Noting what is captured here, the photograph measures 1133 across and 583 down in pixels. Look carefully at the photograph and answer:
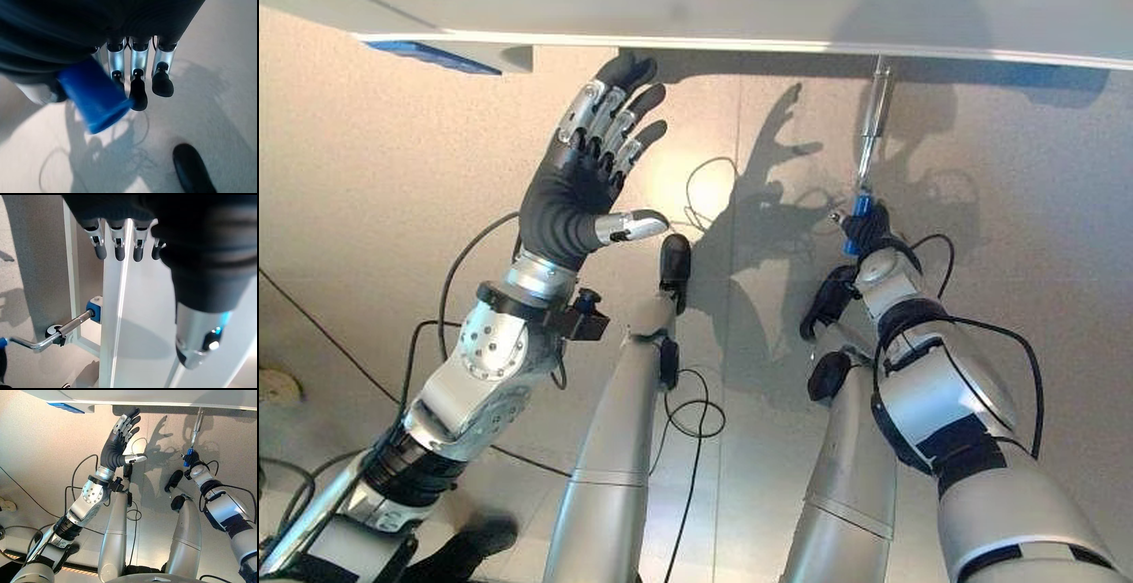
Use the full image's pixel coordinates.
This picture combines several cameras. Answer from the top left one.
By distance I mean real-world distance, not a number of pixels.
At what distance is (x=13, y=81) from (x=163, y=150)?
436 mm

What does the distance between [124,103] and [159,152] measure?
0.404 meters

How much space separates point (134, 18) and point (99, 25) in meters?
0.017

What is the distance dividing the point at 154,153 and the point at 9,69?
437 mm

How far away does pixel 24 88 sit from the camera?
82 mm

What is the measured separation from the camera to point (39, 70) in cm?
6.5

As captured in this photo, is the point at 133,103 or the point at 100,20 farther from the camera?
the point at 133,103

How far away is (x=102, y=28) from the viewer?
0.057m

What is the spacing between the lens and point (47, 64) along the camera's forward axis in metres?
0.064

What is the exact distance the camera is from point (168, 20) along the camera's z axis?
0.226ft

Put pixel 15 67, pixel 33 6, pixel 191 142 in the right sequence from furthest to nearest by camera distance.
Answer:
1. pixel 191 142
2. pixel 15 67
3. pixel 33 6

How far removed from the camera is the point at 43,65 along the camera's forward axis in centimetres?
6.3

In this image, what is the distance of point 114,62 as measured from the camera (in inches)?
5.28

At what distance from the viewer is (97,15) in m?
0.048

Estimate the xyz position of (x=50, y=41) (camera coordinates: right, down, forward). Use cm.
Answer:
(-3.0, -2.5, 5.2)

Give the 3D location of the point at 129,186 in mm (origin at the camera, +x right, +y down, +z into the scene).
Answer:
(21, 269, 409)

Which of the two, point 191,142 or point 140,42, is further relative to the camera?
point 191,142
